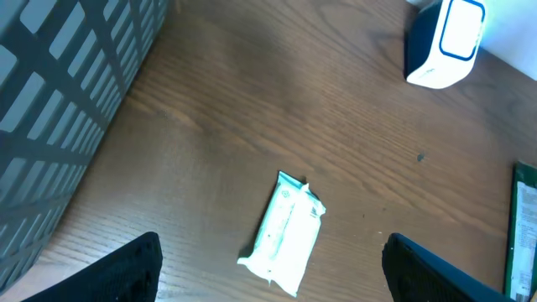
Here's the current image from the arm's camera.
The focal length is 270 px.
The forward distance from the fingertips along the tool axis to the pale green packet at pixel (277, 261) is 6.4 in.
